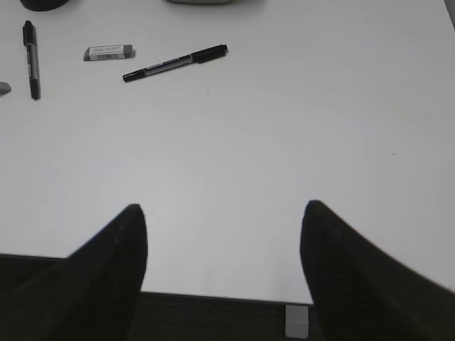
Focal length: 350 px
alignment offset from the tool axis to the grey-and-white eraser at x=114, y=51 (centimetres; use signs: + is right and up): (-13, 1)
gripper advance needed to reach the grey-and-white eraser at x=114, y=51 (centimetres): 37
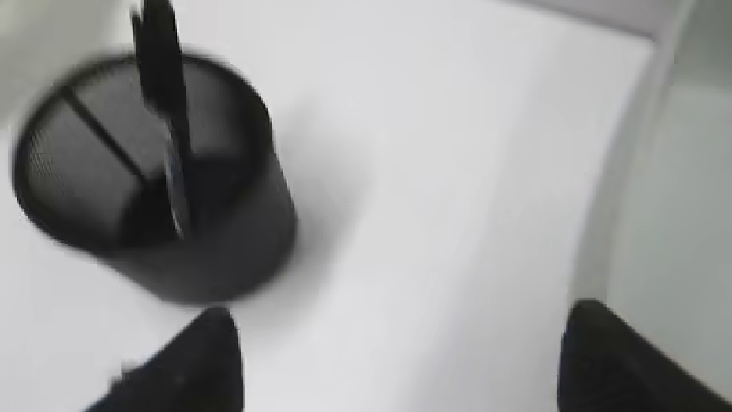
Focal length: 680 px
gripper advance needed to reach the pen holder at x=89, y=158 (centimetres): 14
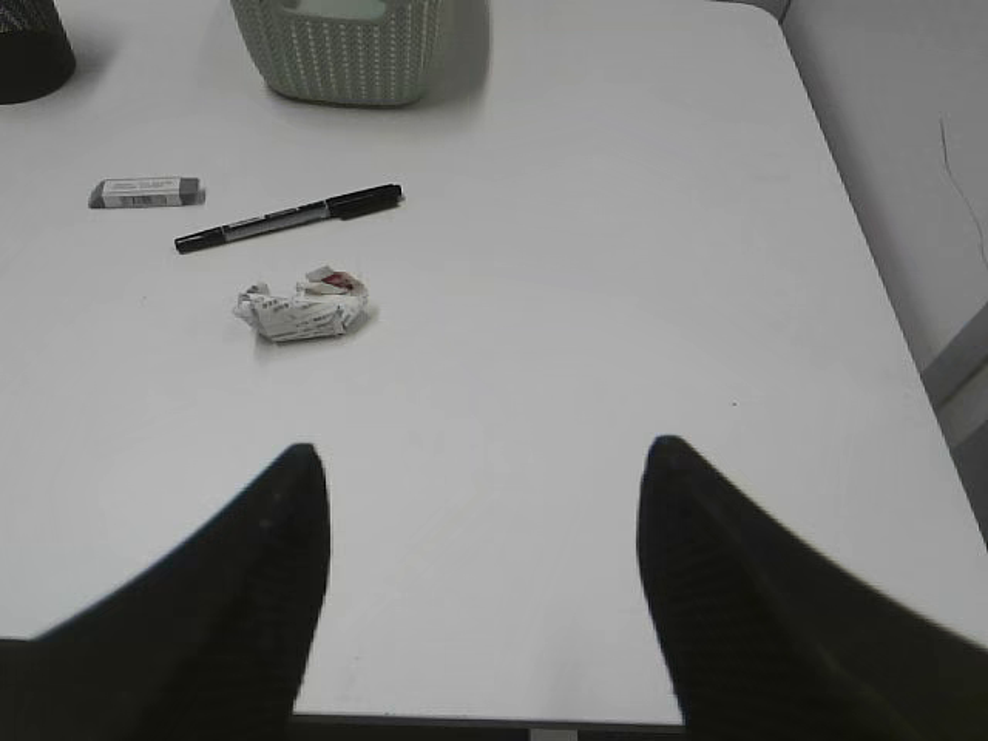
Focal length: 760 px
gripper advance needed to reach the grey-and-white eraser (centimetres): 36
